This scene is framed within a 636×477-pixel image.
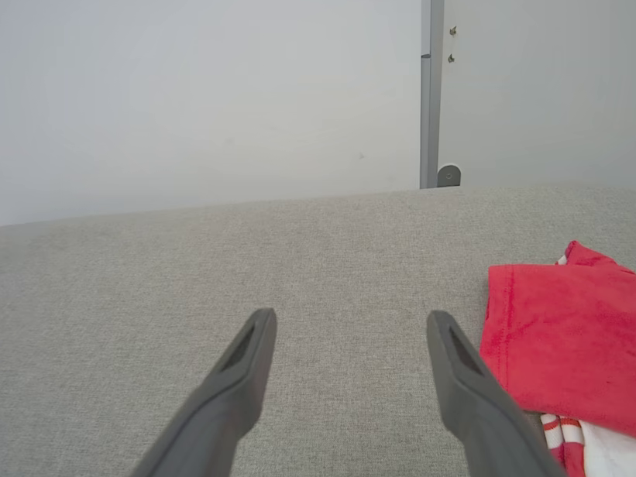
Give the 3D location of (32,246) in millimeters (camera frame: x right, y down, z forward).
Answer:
(-343, 10, 481)

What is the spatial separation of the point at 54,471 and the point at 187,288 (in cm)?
15.9

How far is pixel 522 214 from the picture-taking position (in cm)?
39.0

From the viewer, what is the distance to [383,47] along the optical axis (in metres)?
0.570

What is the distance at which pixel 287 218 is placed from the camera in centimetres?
44.3

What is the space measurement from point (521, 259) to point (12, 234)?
62.3 centimetres

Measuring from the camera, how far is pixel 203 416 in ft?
0.243

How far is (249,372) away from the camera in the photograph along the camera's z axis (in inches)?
3.37

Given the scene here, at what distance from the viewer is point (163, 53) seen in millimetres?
608

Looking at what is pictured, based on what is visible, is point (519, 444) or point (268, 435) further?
point (268, 435)

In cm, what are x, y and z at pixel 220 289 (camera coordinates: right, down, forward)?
(-8.6, 4.6, 34.6)

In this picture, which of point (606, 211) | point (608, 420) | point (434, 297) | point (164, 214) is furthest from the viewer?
point (164, 214)

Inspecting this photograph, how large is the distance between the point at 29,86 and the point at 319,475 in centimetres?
75.6

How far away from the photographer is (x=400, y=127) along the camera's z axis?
63.7cm

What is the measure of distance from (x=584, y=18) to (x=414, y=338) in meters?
0.634

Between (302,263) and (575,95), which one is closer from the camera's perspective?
(302,263)

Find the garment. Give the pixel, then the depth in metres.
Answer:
[626,355], 0.218 metres

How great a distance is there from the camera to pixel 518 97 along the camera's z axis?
0.662 m
